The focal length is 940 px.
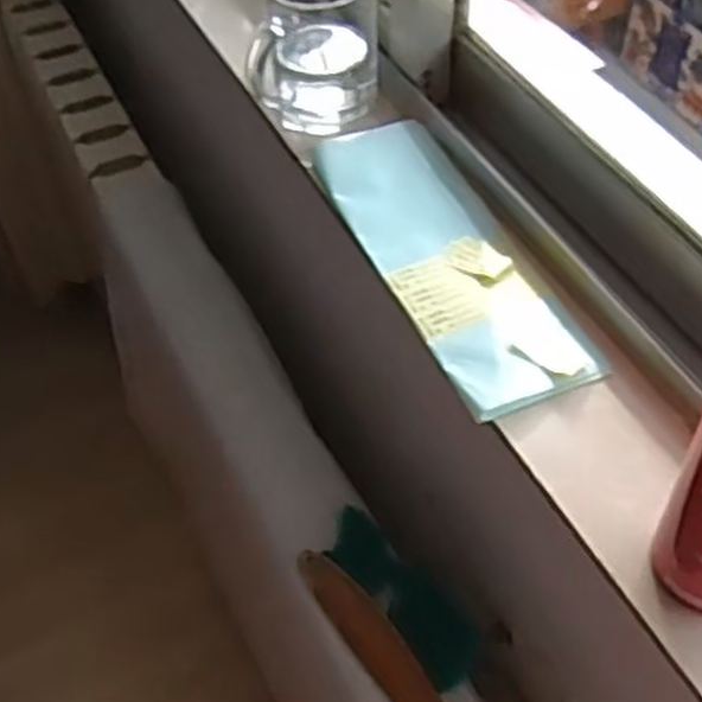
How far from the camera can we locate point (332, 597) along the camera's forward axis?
29.57 inches

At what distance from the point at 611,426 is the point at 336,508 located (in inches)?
11.22

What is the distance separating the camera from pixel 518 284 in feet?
2.162

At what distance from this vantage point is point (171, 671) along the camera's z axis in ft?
4.385

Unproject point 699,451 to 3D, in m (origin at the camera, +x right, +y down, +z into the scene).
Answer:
(0.171, 0.049, 0.451)

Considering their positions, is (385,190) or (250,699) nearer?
(385,190)

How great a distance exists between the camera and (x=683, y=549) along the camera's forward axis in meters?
0.487

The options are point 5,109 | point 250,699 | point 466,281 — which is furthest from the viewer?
point 5,109

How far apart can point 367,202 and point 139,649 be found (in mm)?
911

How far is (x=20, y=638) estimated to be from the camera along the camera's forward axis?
57.49 inches

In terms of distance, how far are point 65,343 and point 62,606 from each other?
1.627ft

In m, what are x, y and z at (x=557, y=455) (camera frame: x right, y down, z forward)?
(0.128, 0.065, 0.575)

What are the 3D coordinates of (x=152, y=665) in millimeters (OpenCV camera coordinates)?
(-279, 444, 1352)

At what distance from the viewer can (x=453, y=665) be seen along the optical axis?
2.389 feet

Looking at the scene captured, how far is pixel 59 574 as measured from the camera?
5.152 ft

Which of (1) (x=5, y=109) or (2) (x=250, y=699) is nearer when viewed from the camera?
(2) (x=250, y=699)

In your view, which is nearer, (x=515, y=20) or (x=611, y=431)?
(x=611, y=431)

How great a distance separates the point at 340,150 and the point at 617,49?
1.761 m

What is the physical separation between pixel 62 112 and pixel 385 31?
56.6 centimetres

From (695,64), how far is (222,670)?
65.08 inches

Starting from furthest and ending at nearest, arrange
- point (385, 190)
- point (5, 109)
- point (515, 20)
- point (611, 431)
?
point (515, 20)
point (5, 109)
point (385, 190)
point (611, 431)

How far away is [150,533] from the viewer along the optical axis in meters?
1.527

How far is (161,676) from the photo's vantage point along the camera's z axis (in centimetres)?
133.5
